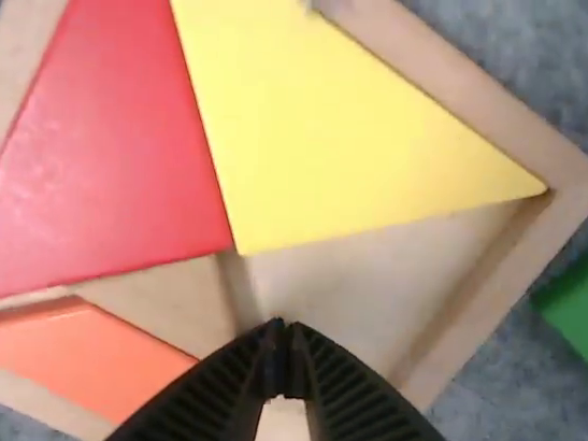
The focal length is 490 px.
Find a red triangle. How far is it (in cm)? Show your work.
Pixel: (101, 188)
Edge pixels: (50, 48), (97, 275)
Apparent span = sqrt((97 - 50)^2 + (275 - 48)^2) = 232 px
Physical span: about 4.8 cm
Depth = focal length * physical span / apparent span = 490 * 4.8 / 232 = 10.1 cm
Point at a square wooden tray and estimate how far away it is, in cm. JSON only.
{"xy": [414, 295], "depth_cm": 12.3}
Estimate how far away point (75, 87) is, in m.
0.098
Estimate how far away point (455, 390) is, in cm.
13.6
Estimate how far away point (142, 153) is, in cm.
10.3
